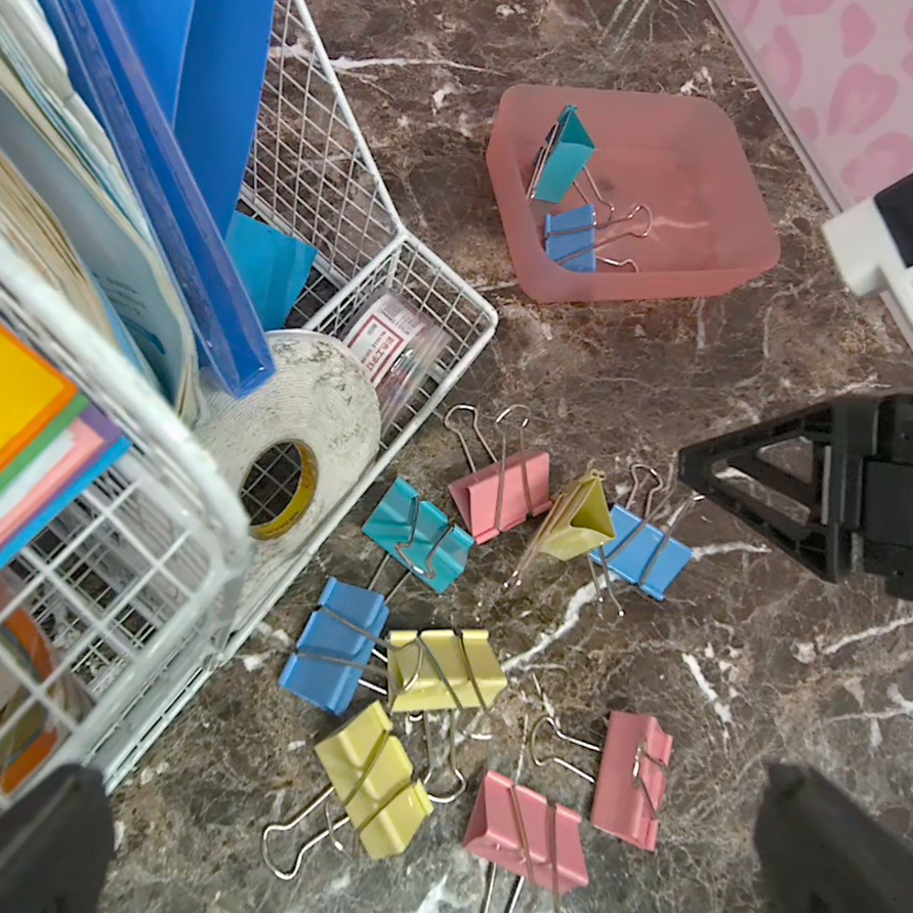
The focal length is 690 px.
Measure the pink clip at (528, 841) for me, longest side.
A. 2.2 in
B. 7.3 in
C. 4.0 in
A
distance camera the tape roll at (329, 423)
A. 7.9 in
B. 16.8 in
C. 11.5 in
C
